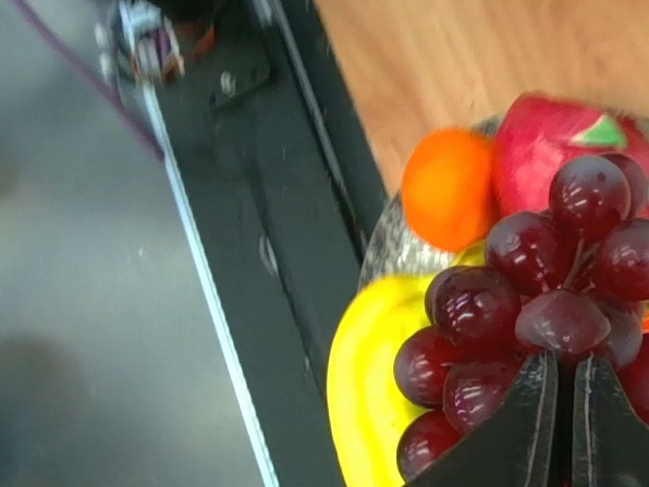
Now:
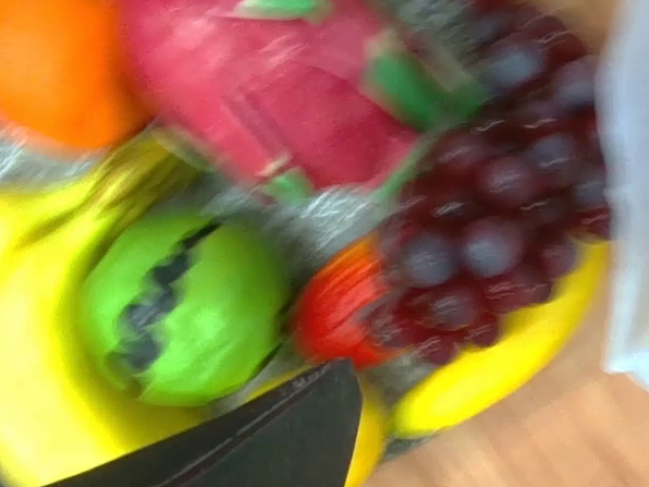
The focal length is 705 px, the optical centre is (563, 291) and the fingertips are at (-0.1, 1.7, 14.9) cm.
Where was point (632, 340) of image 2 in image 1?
out of view
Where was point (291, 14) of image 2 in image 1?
[605, 145]
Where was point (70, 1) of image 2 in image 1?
[468, 151]
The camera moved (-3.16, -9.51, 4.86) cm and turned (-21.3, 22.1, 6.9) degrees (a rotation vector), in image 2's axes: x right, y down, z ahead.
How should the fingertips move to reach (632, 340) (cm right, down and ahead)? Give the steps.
In image 1: out of view, so can't triangulate
Depth: about 27.6 cm
Right of the camera = (x - centre x) * depth / focal length = (632 - 563) * 27.6 / 705 = 2.7 cm
Down from the camera = (y - centre y) * depth / focal length = (340 - 291) * 27.6 / 705 = 1.9 cm
Offset = (right, down, depth) - fingertips = (2.7, 1.9, 27.6) - (-0.1, 1.7, 14.9) = (2.8, 0.2, 12.7) cm
Would closing now pinch that exact spot? no
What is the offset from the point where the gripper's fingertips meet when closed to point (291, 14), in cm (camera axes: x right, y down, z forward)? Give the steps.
In image 1: (605, 145)
Lens distortion: small
Without the rotation = (605, 145) rotated by (21.3, -22.1, -6.9) degrees = (262, -177)
Disparity in y = -177 - 14 = -191 px
Pixels from centre = -177 - 291 = -468 px
Depth = (focal length * move down - pixels from centre * move ahead) / disparity = (705 * (-9.51) - (-468) * 4.86) / (-191) = (-6704.55 - (-2274.48)) / (-191) = -4430.07 / (-191) = 23.2 cm
Right of the camera: about -9.1 cm
Down from the camera: about -9.2 cm
Offset = (right, down, depth) - fingertips = (-9.1, -9.2, 23.2) - (-0.1, 1.7, 14.9) = (-9.0, -10.9, 8.3) cm
Would closing now pinch that exact spot? no
